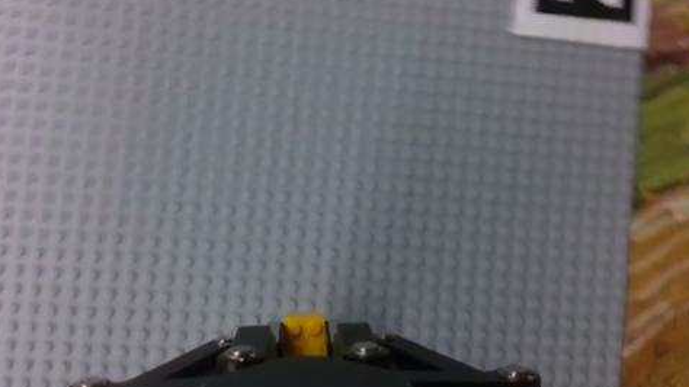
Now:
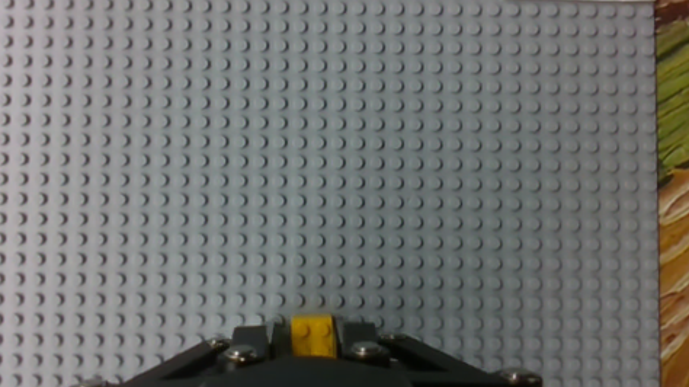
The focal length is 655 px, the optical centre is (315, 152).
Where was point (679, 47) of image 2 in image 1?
[661, 90]
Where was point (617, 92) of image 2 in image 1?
[603, 124]
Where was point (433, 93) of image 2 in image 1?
[446, 113]
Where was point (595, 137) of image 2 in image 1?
[581, 162]
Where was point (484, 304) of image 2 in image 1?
[476, 301]
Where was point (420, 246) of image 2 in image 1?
[425, 247]
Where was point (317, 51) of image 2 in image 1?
[347, 68]
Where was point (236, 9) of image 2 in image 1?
[277, 24]
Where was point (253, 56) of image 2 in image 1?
[290, 67]
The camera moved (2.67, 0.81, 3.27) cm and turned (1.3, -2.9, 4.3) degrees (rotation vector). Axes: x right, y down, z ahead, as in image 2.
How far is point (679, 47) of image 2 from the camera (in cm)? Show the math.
Match in image 1: (661, 90)
Lens distortion: small
Corrected for the turn = (661, 90) rotated by (-1.3, 2.9, -4.3) degrees = (698, 76)
Parallax in y = 76 − 47 = 29 px
Pixels from centre = 76 − 152 = -76 px
Depth = (focal length × move down − pixels from centre × move ahead) ÷ parallax = (655 × 0.81 − (-76) × 3.27) ÷ 29 = (530.55 − (-248.52)) ÷ 29 = 779.07 ÷ 29 = 26.9 cm
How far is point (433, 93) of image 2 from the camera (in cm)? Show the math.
Match in image 1: (446, 113)
Lens distortion: small
Corrected for the turn = (446, 113) rotated by (-1.3, 2.9, -4.3) degrees = (478, 116)
Parallax in x = 478 − 433 = 45 px
Pixels from centre = 478 − 315 = 163 px
Depth = (focal length × move right − pixels from centre × move ahead) ÷ parallax = (655 × 2.67 − 163 × 3.27) ÷ 45 = (1748.85 − 533.01) ÷ 45 = 1215.84 ÷ 45 = 27.0 cm
